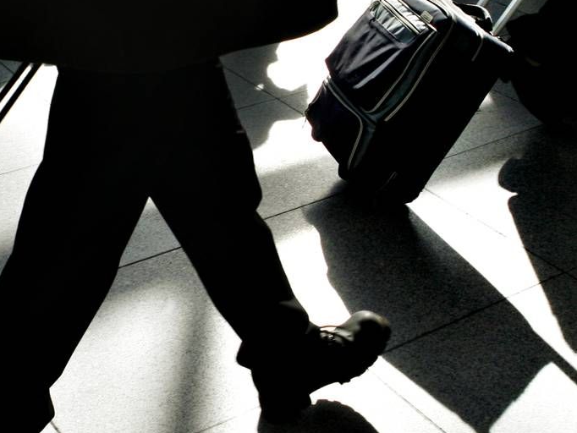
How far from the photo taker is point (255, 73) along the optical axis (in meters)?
4.04

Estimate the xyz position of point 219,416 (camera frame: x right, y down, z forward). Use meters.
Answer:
(-0.14, 0.40, 2.37)

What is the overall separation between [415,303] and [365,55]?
27.4 inches

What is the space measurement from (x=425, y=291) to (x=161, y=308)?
0.62 meters

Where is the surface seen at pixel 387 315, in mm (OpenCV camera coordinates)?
(225, 225, 2717)

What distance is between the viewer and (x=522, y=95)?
3.70 metres

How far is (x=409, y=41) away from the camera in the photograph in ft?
9.61

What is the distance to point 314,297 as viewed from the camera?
9.11 ft

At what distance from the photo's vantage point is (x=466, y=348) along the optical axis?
8.52 feet

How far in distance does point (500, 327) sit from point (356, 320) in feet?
1.49

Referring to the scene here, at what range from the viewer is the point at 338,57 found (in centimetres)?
319

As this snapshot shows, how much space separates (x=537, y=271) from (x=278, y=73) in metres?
1.45

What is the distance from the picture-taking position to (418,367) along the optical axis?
99.8 inches

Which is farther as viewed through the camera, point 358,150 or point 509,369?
point 358,150

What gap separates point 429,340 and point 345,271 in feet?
1.13

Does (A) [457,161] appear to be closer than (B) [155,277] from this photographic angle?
No

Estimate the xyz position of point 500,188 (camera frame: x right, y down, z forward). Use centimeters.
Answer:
(59, -8, 330)

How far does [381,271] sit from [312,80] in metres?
1.24

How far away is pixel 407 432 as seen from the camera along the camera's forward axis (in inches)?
92.0

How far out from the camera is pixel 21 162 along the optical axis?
11.2 feet
